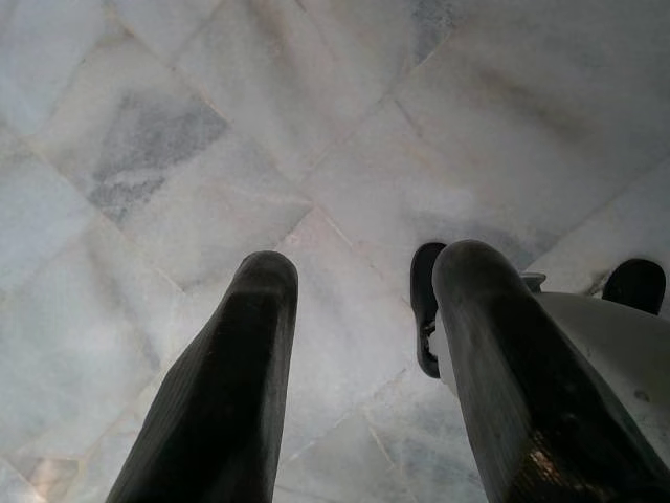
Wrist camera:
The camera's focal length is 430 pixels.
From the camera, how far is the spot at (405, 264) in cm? ~62.4 centimetres.
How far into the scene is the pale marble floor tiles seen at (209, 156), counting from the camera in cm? ~65.0 centimetres.
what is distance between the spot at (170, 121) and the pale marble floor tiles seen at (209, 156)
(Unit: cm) ~8.5 centimetres.
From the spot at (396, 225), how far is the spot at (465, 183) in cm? ~11.5 centimetres.
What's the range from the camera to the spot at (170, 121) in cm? ~65.4 centimetres.
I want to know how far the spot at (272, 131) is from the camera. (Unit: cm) ~63.6 centimetres.
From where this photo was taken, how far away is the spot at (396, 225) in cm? ~62.4 centimetres.
